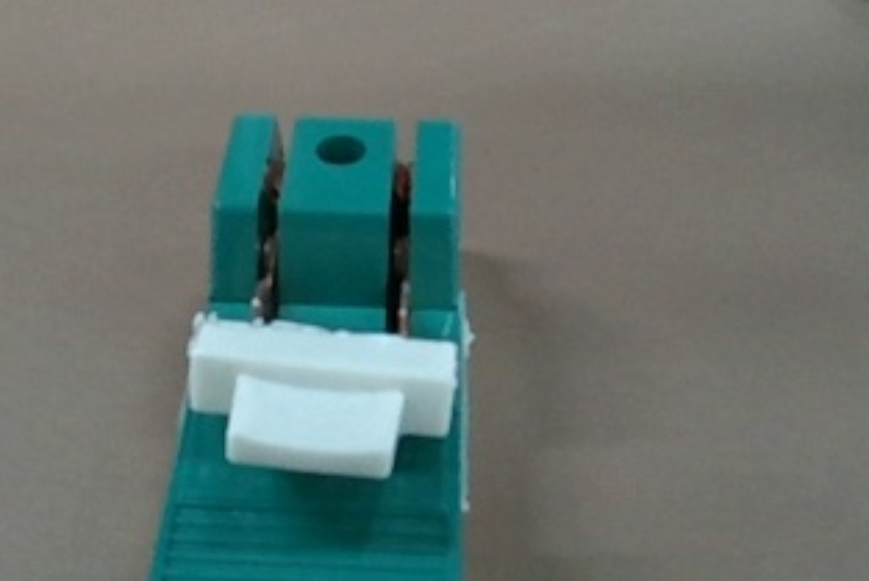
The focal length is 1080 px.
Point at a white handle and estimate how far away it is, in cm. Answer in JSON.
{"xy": [320, 401], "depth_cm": 14.8}
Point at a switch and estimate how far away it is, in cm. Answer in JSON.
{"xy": [312, 462], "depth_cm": 14.2}
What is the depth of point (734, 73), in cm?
28.8
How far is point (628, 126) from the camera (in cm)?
27.2
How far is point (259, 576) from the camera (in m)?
0.144
